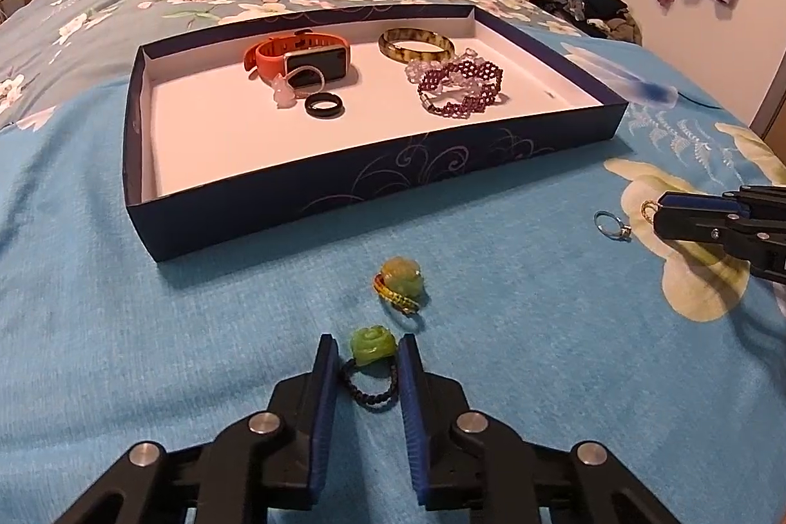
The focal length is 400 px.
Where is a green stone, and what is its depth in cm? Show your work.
Pixel: (373, 342)
Edge pixels: (352, 350), (393, 337)
Apparent size = √((393 - 352)² + (350 - 337)²) = 43 px
True size ≈ 1.4 cm
Depth = focal length × true size / apparent size = 400 × 1.4 / 43 = 13.0 cm
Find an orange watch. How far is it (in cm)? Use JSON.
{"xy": [316, 51], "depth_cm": 22.6}
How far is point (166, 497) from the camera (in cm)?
6.1
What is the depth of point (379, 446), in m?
0.111
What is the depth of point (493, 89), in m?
0.245
